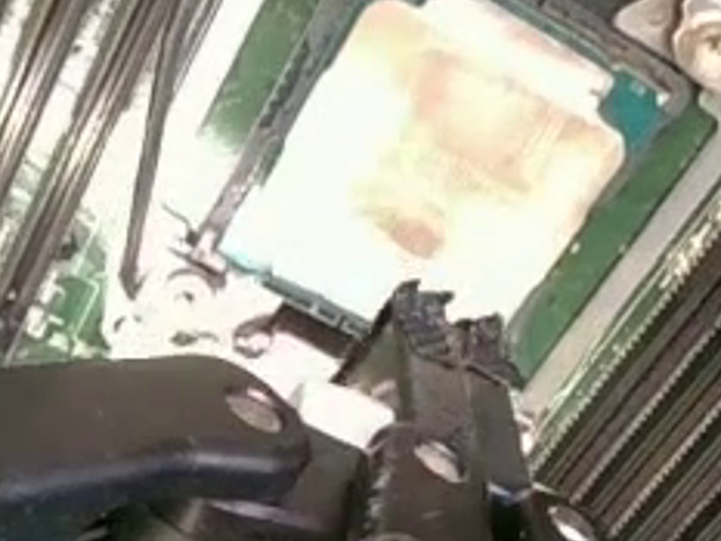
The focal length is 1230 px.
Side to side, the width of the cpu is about 4.4 cm.
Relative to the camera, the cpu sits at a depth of 17.2 cm.
